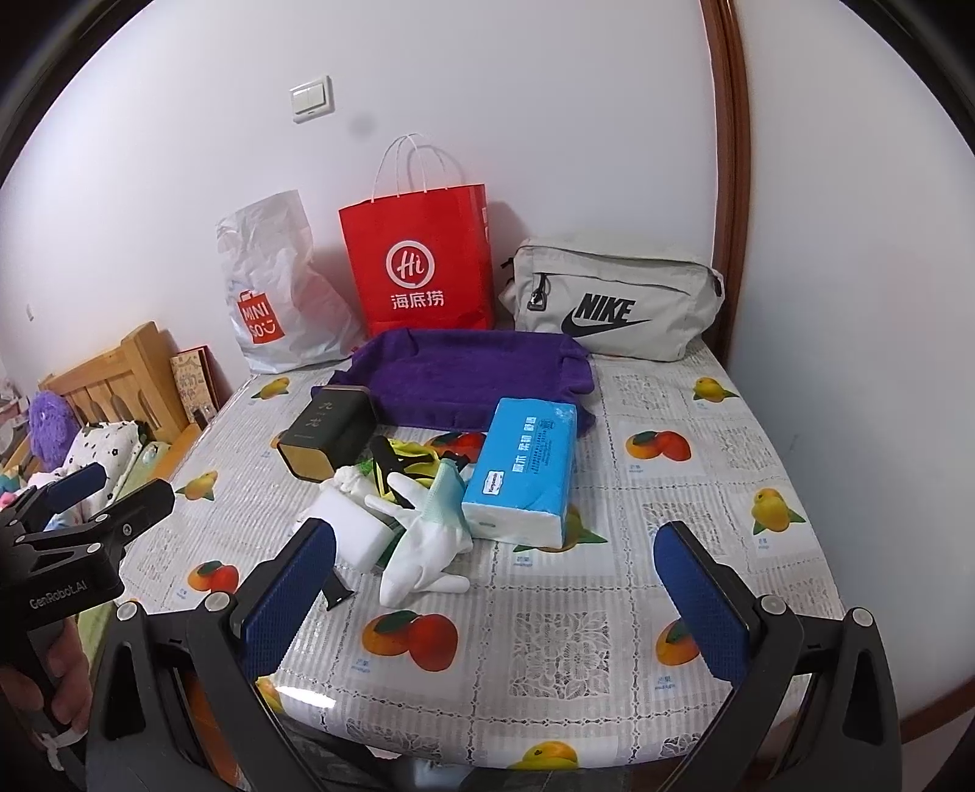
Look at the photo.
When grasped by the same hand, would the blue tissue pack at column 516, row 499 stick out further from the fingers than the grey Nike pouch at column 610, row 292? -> No.
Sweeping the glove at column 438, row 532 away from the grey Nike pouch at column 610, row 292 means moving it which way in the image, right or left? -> Left.
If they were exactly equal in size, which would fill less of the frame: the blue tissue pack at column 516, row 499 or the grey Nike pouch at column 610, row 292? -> The grey Nike pouch.
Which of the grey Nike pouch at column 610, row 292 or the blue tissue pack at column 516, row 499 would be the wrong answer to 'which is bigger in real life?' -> The blue tissue pack.
